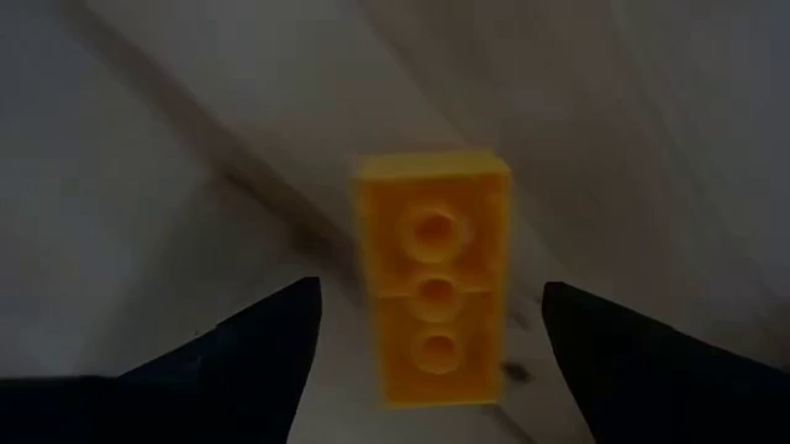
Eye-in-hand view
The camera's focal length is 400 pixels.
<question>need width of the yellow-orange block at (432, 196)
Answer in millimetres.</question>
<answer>32 mm wide.</answer>
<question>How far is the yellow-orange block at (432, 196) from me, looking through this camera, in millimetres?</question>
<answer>Close to 89 mm.</answer>
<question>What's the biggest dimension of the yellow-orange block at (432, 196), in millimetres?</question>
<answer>Around 66 mm, longest side.</answer>
